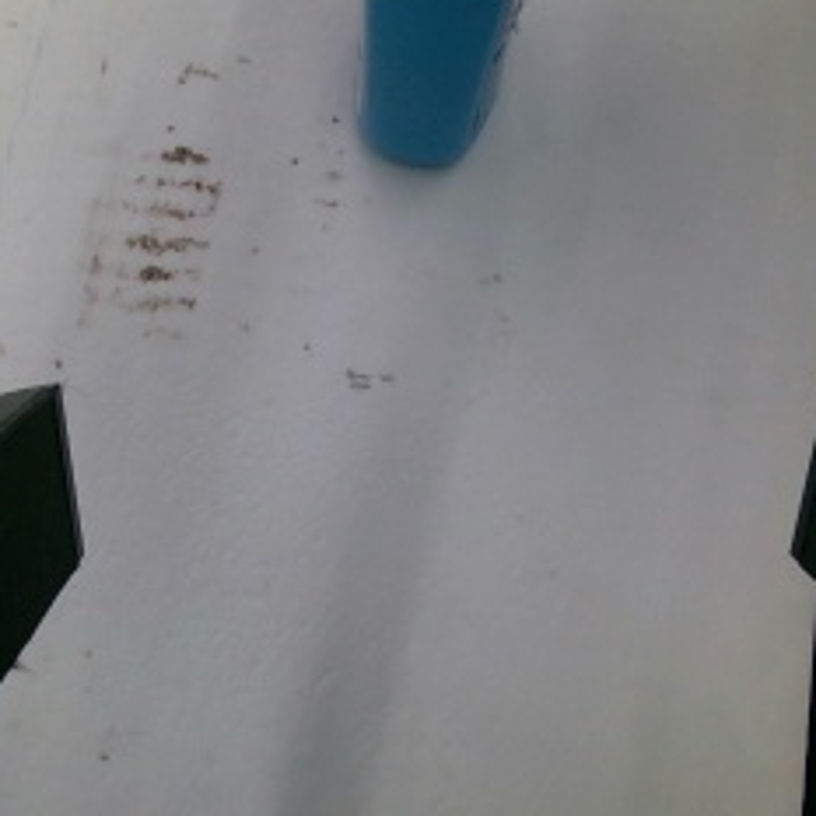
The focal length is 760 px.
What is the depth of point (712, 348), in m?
0.27
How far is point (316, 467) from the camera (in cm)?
25.5
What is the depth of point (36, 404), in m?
0.09
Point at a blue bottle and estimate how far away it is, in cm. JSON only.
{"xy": [443, 19], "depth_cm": 19.8}
